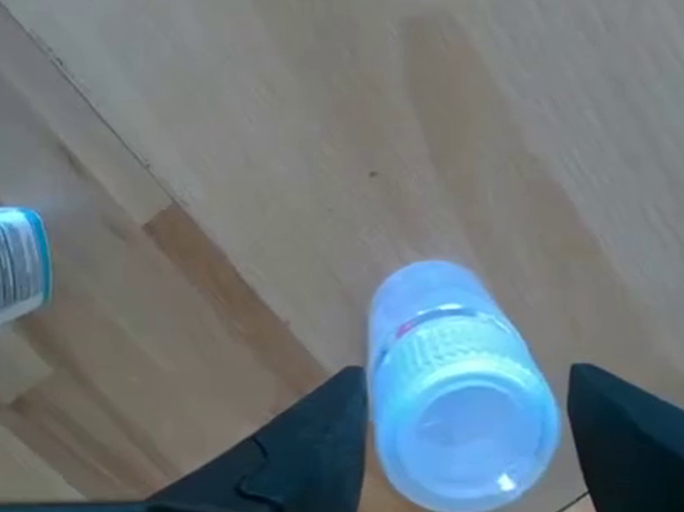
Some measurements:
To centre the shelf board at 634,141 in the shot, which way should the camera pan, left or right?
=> right
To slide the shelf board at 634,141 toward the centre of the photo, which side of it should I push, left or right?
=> right
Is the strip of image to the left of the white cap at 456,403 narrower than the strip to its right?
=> no
